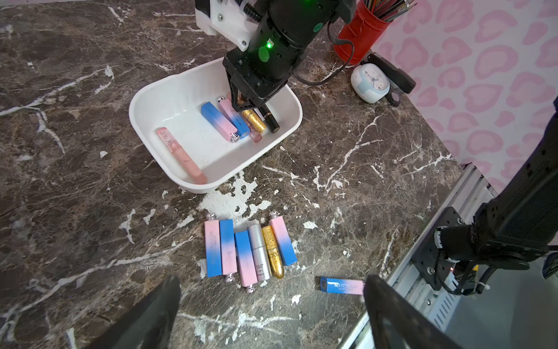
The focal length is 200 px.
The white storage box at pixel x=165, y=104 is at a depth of 30.8 cm.
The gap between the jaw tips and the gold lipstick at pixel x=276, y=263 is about 21.1 cm.
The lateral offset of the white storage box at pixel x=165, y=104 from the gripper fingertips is 16.8 cm to the left.
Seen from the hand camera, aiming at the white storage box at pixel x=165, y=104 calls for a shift up.
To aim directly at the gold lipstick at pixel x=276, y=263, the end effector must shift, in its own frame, down.
